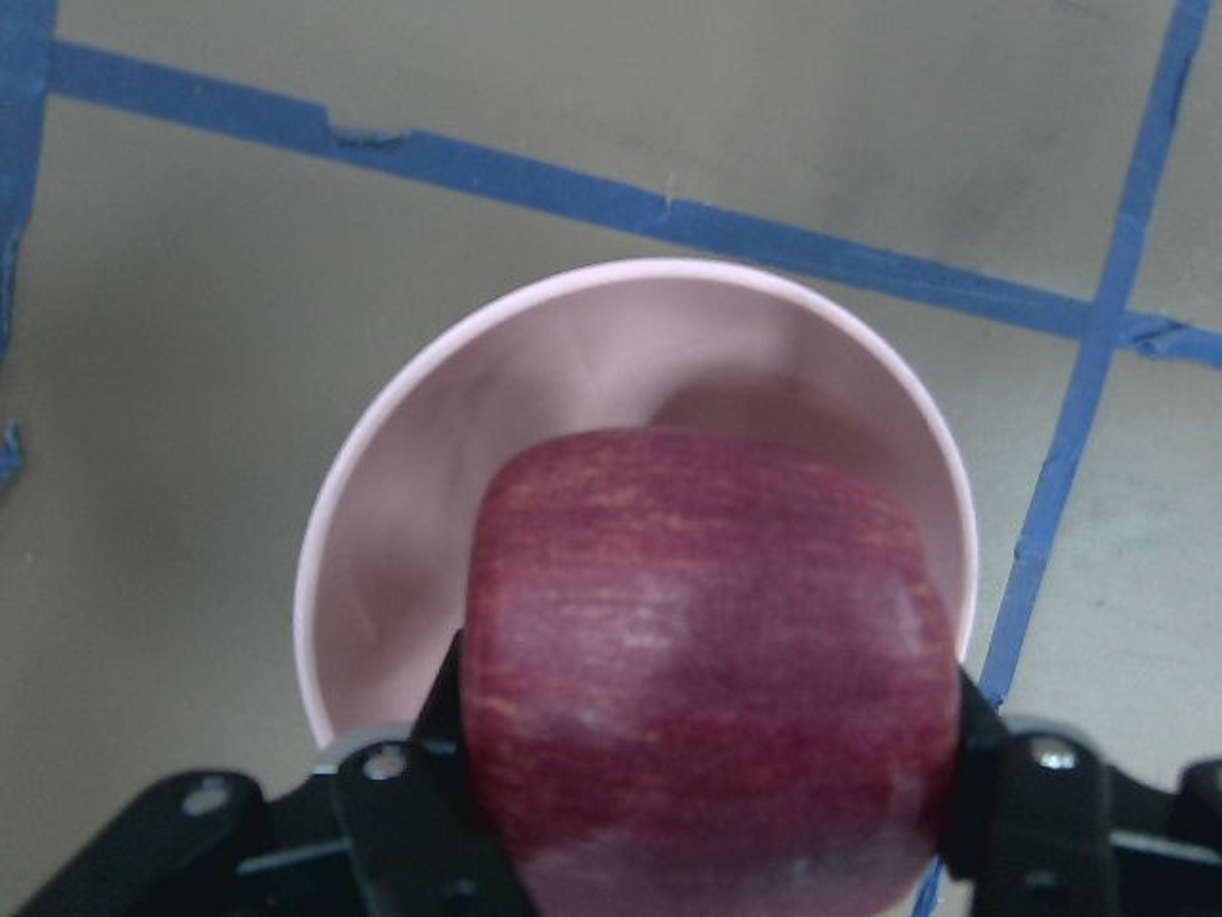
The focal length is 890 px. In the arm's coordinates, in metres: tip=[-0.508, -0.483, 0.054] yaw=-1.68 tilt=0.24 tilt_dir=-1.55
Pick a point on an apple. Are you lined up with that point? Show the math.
Apple: at (711, 677)
Spot straight below the gripper: (690, 671)
Offset right in the image ~ -0.009 m (as if seen from straight overhead; perspective puts the point's pixel right of the landing spot)
Offset up in the image ~ 0.016 m
Image right, in the arm's axes = (cos(yaw), sin(yaw)) = (cos(-1.68), sin(-1.68)) = (-0.109, -0.994)
Image up, in the arm's axes = (-sin(yaw), cos(yaw)) = (0.994, -0.109)
Move = offset right * image right + offset up * image up = -0.009 * (-0.109, -0.994) + 0.016 * (0.994, -0.109) = (0.017, 0.007) m
New position = tip + move = (-0.508, -0.483) + (0.017, 0.007) = (-0.491, -0.476) m
Distance to move = sqrt(0.017**2 + 0.007**2) = 0.018 m
Lined up (within 0.02 m)? 0.018 < 0.02, so yes
